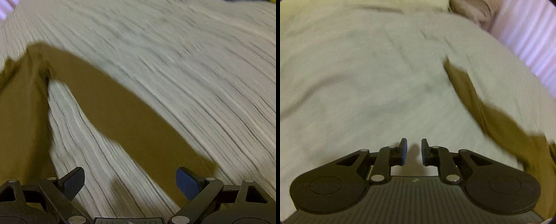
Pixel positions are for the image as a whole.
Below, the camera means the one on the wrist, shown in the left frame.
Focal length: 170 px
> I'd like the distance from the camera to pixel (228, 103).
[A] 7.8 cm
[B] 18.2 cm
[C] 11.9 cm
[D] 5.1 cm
B
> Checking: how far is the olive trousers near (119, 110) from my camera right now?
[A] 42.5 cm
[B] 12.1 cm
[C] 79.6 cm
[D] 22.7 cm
D
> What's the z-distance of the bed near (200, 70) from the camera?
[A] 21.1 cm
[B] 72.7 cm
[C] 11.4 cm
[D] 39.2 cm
A
